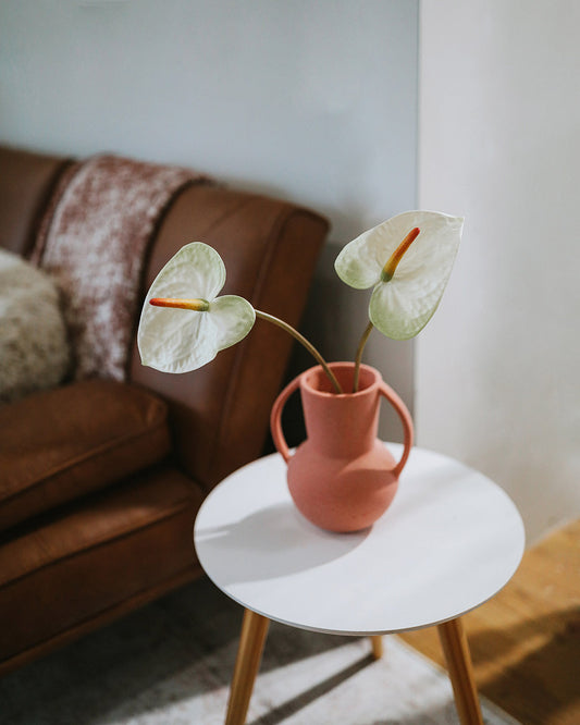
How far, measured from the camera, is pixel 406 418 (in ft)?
3.08

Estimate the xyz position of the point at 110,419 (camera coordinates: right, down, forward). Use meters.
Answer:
(-0.32, 0.10, 1.22)

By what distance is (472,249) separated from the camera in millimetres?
1248

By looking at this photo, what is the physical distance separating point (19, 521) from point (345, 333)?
706 millimetres

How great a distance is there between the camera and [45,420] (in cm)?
122

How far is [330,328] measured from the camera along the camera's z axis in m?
1.46

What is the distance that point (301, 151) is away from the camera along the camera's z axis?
1.36 meters

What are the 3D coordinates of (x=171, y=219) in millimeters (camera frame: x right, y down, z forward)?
(-237, -286, 1382)

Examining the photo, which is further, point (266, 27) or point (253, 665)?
point (266, 27)

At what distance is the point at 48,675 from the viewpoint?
4.29 ft

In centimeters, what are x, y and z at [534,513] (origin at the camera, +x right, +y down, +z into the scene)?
(53, 33, 150)

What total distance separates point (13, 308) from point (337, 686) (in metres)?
0.95

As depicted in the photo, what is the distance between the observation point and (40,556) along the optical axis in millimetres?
1110

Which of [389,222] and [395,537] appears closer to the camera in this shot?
[389,222]

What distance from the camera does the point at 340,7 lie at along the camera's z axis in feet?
3.85

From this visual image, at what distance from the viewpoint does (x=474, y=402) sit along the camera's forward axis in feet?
4.45

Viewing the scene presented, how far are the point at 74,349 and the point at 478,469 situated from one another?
2.94 feet

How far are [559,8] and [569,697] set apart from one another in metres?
1.16

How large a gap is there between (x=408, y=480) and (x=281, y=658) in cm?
46

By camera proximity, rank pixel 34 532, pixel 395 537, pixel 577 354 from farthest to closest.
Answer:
pixel 577 354 → pixel 34 532 → pixel 395 537

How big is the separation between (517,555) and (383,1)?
863 millimetres

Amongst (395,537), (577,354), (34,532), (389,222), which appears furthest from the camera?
(577,354)

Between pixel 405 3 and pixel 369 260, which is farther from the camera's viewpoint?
pixel 405 3
